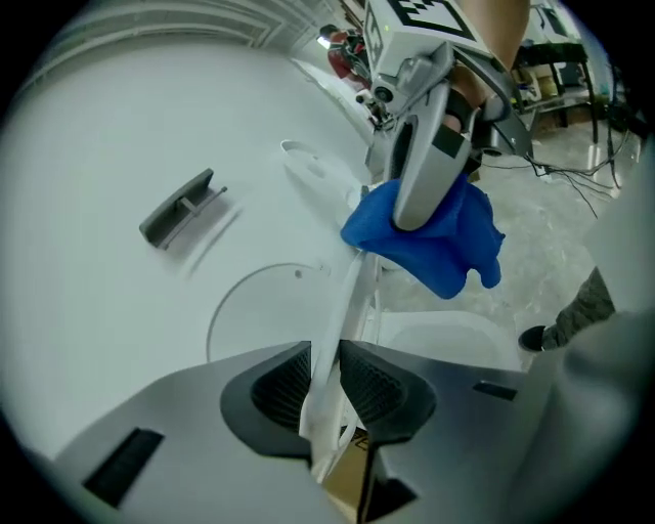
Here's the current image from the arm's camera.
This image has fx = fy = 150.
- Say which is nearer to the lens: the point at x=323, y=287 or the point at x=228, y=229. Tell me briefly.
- It looks like the point at x=323, y=287 is nearer.
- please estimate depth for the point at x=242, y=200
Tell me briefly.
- Close to 0.560 metres.
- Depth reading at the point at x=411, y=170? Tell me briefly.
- Maybe 0.087 metres.
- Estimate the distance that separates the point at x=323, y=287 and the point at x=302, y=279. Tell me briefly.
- Roughly 0.062 metres.
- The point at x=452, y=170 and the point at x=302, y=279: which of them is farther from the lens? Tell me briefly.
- The point at x=302, y=279 is deeper.
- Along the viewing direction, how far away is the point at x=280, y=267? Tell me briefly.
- I'd say 0.321 metres.
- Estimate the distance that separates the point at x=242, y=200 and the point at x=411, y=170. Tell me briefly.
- It comes to 0.651 metres.
